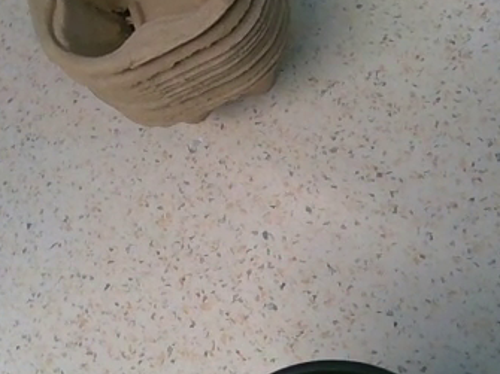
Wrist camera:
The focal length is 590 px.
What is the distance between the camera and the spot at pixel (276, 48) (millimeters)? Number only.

281

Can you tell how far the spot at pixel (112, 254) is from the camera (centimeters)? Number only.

33.8

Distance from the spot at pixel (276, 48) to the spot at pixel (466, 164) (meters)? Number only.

0.109

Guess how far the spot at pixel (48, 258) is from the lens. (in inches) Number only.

13.9

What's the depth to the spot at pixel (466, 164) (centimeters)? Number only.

28.5

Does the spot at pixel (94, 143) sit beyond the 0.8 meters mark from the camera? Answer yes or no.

no

